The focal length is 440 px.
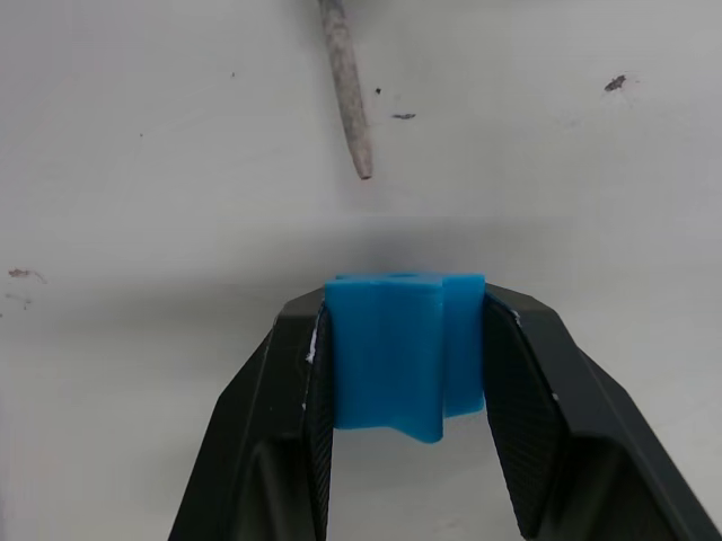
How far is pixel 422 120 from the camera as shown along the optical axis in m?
0.115

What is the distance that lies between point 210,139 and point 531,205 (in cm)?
8.4

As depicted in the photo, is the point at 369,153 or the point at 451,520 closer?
the point at 451,520

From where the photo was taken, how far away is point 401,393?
0.269 feet

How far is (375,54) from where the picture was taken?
11.4 cm

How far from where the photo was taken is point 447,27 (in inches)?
4.66

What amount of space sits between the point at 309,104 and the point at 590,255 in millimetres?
83

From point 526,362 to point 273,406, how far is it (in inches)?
1.51

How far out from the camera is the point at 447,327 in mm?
85

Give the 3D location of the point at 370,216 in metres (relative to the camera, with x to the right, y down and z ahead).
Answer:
(0.002, -0.013, 0.111)

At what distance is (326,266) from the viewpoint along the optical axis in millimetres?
109

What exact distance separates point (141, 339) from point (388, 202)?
0.224 feet

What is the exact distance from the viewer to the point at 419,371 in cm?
8.1

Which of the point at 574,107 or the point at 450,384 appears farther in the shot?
the point at 574,107

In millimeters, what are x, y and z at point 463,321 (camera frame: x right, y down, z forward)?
(20, 11, 86)

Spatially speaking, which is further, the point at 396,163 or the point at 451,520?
the point at 396,163

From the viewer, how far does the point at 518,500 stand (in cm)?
7.4

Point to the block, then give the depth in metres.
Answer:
[404, 351], 0.081 metres
